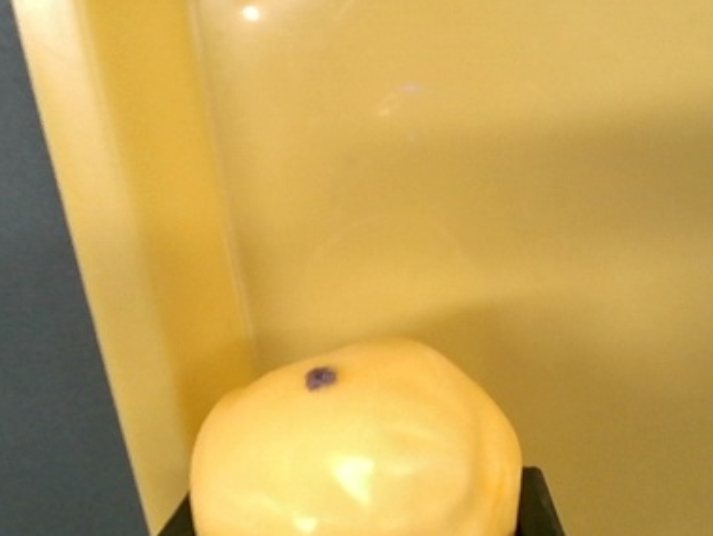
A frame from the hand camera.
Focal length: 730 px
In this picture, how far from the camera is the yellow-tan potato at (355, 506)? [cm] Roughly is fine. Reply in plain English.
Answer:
In this image, the depth of the yellow-tan potato at (355, 506) is roughly 12 centimetres.
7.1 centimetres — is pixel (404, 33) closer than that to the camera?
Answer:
no
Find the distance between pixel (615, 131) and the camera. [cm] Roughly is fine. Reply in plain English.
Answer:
The depth of pixel (615, 131) is 16 centimetres.
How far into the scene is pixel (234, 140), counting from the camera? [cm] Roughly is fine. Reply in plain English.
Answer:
Pixel (234, 140) has a depth from the camera of 17 centimetres.
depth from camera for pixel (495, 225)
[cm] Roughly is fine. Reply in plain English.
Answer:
The distance from the camera to pixel (495, 225) is 17 centimetres.
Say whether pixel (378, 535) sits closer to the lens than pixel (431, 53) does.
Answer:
yes
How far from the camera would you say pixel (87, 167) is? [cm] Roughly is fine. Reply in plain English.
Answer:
Pixel (87, 167) sits 15 centimetres from the camera.
